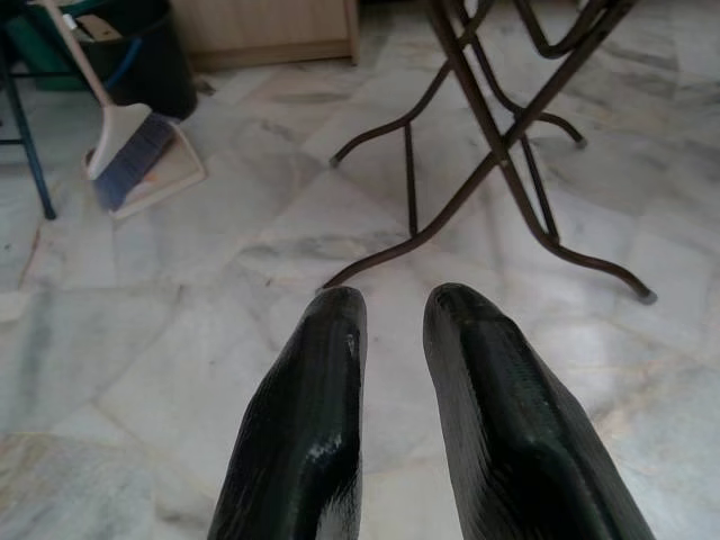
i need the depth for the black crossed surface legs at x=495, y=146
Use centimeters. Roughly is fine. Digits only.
67
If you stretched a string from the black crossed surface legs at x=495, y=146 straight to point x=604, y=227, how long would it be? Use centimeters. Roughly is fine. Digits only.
51
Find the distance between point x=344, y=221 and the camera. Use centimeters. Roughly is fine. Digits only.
111
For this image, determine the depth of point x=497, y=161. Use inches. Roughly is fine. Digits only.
27
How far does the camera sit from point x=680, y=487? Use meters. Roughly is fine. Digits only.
0.70
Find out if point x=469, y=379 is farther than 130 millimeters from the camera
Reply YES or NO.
NO
